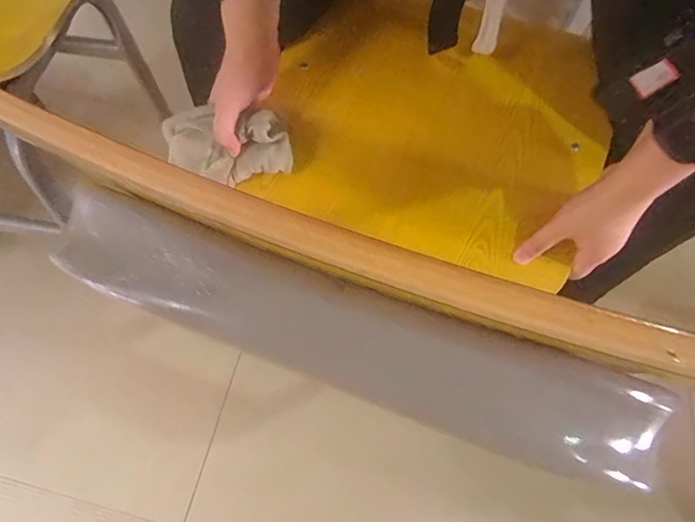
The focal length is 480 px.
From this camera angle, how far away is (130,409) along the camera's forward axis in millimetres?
839

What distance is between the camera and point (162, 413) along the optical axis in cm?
83.3

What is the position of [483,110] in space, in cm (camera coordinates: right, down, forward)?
(15.0, -16.8, 54.9)

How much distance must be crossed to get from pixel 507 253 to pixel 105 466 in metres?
0.71

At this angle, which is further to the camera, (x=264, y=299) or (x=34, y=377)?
(x=34, y=377)

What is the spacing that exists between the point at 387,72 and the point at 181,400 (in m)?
0.64

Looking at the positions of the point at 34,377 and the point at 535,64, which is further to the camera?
the point at 34,377

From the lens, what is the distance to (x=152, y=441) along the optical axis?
0.80 metres

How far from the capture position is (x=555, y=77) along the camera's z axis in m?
0.58

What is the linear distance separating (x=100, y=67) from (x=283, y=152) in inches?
36.19

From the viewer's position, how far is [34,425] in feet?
2.65

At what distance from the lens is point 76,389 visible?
0.85 metres

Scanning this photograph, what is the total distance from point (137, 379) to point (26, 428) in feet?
0.64

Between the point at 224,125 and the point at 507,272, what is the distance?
1.044 feet

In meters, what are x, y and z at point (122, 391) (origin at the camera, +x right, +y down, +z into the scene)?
(-0.412, 0.238, 0.860)

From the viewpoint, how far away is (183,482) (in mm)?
762

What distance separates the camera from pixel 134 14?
1.47m

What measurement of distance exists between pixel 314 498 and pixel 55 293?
629 mm

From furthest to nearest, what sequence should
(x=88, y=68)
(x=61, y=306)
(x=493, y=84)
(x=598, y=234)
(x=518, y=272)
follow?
(x=88, y=68)
(x=61, y=306)
(x=493, y=84)
(x=518, y=272)
(x=598, y=234)

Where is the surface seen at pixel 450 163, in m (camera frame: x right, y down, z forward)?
(0.111, -0.105, 0.532)

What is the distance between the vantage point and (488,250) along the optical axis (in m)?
0.50

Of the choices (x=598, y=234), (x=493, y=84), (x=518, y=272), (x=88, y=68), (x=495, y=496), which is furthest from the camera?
(x=88, y=68)

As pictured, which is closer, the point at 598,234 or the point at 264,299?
the point at 264,299
